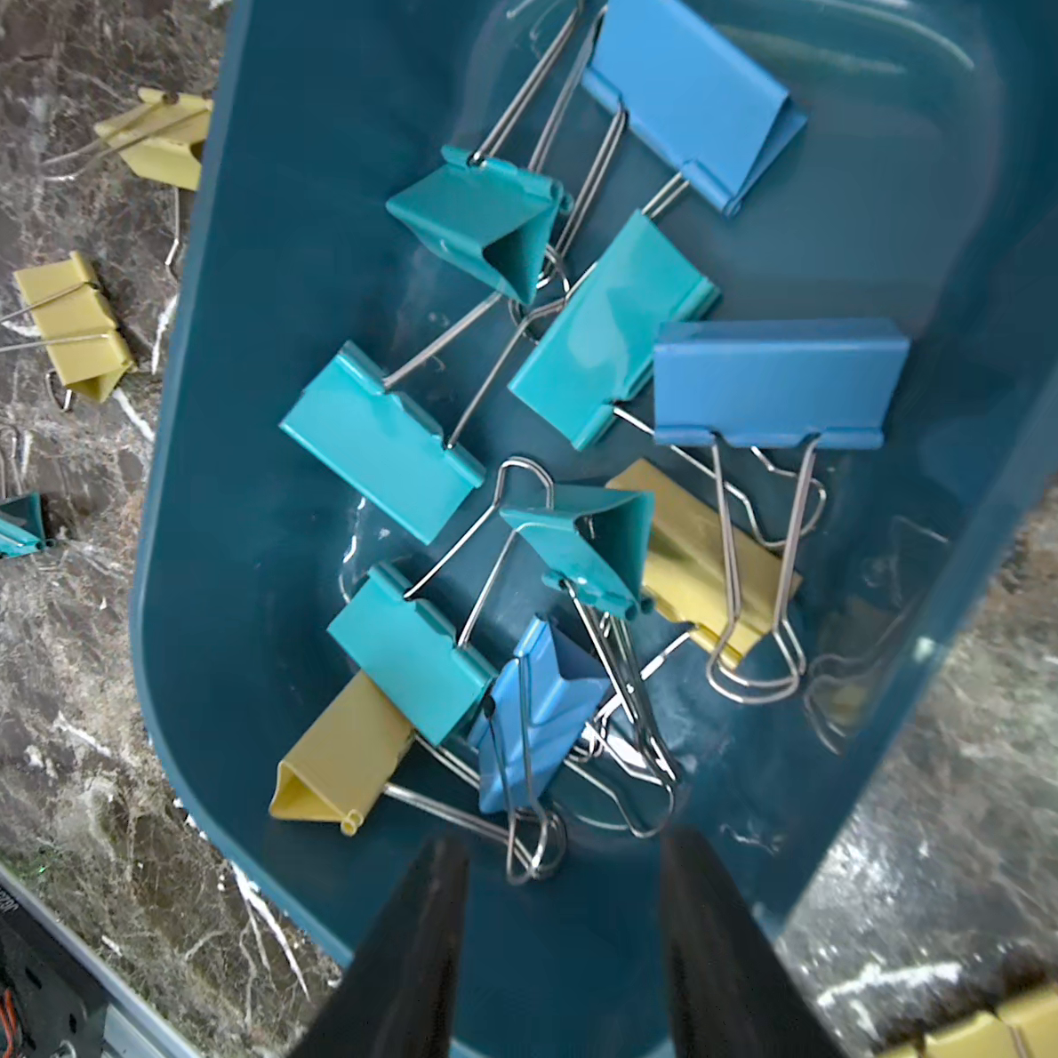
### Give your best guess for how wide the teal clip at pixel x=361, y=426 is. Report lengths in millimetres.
roughly 28 millimetres

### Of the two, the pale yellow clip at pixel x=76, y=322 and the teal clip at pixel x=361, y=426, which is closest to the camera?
The teal clip, by the look of it.

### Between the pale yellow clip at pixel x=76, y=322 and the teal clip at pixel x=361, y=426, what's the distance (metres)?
Straight line: 0.170 metres.

